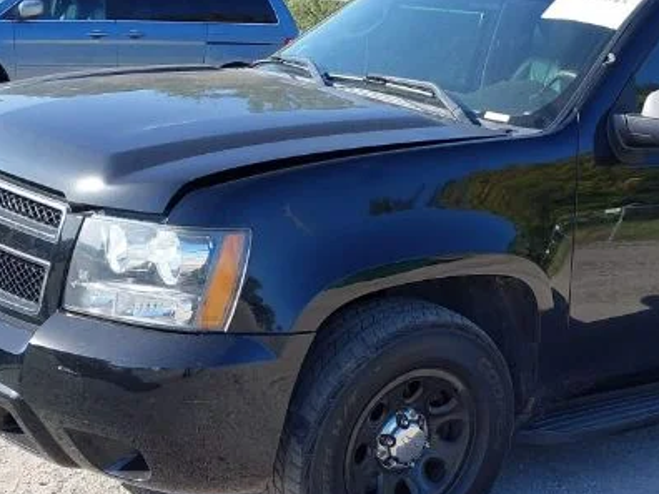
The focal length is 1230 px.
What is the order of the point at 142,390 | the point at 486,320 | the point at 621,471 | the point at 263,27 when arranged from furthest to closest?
the point at 263,27 → the point at 621,471 → the point at 486,320 → the point at 142,390

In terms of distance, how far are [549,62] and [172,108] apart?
1.33 m

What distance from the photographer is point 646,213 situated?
4184mm

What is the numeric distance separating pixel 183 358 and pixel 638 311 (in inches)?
69.2

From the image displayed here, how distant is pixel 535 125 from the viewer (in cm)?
403

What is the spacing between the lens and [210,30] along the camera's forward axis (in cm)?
1341

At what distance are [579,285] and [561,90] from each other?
2.20 ft

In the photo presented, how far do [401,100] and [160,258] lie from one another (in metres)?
1.31

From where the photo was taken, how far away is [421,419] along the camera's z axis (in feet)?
12.5

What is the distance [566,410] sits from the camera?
422 cm

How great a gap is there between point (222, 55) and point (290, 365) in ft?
34.4

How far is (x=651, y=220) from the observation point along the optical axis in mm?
4204

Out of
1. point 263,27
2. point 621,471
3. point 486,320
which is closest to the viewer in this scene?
point 486,320

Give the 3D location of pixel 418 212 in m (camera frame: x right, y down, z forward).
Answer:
(0.26, -0.10, 3.61)

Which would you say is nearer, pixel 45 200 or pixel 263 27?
pixel 45 200

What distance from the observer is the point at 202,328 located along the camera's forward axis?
3314 mm

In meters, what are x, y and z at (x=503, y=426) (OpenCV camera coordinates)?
(0.56, 0.58, 3.93)

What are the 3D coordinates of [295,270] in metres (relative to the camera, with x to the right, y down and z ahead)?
(-0.09, 0.06, 3.37)

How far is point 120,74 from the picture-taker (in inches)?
187

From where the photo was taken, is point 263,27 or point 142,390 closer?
point 142,390

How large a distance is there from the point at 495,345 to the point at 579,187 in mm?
597

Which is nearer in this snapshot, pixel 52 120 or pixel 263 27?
pixel 52 120

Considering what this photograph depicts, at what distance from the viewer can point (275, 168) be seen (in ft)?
11.3
